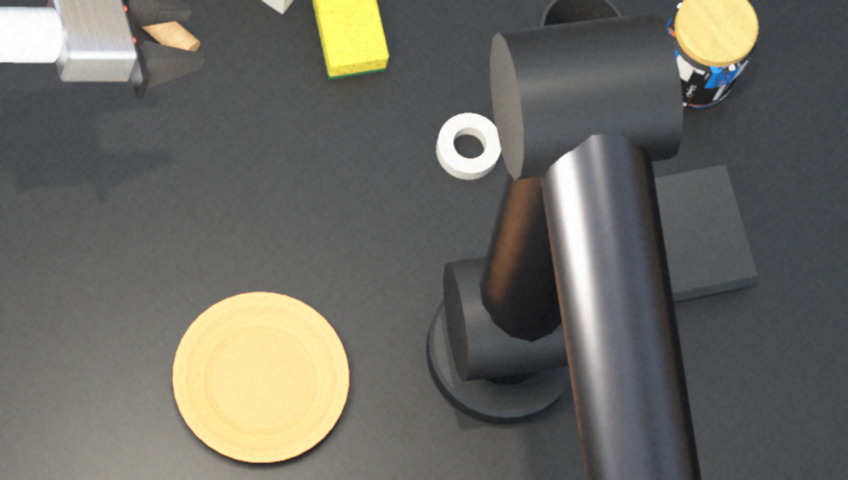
### I'm checking: the jar at column 711, row 46 further than 1.6 m from the camera?
(A) Yes
(B) No
A

### What is the Euclidean distance between the plate at column 260, row 377 and the jar at column 711, row 46?
(A) 0.5 m
(B) 0.7 m
(C) 1.6 m
(D) 1.1 m
A

### What distance is pixel column 205, row 342 from the camera at?
(A) 6.1 m
(B) 3.5 m
(C) 2.0 m
(D) 10.4 m
C

